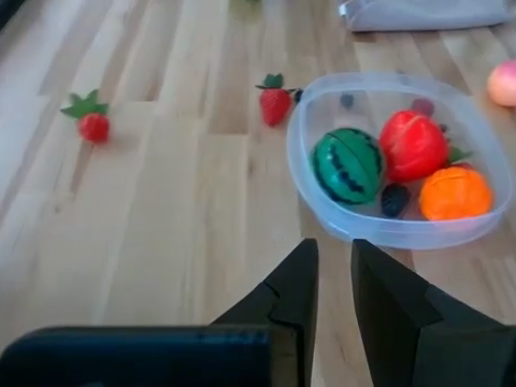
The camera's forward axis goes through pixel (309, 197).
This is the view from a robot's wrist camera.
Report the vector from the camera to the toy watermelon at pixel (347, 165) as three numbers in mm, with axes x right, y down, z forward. [27, -22, 242]
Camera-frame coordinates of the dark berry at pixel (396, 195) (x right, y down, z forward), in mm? [68, -1, 272]
